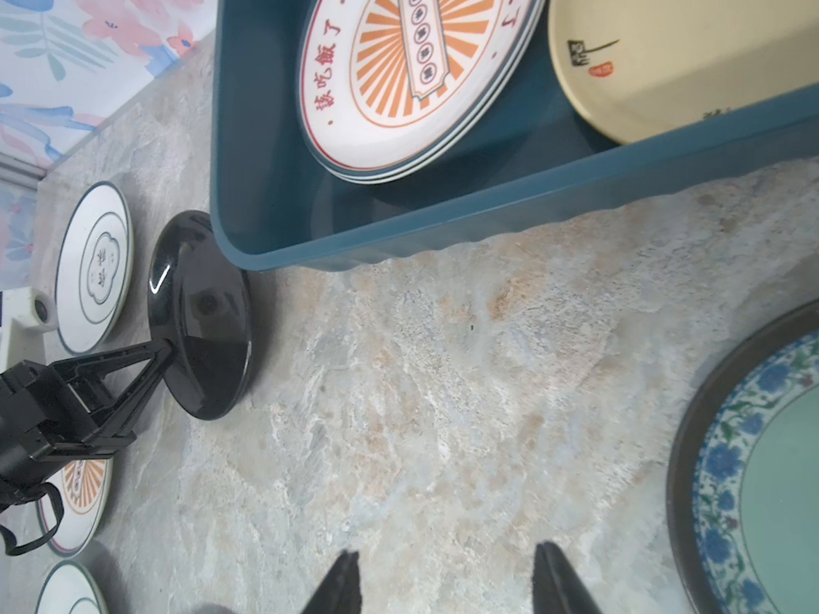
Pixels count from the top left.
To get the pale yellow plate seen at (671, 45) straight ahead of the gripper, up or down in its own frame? Up
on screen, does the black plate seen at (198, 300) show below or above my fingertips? Above
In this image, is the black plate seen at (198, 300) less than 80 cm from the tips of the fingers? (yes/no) Yes
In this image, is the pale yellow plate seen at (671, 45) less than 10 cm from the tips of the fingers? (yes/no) No
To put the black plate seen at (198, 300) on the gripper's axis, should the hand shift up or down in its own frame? Down
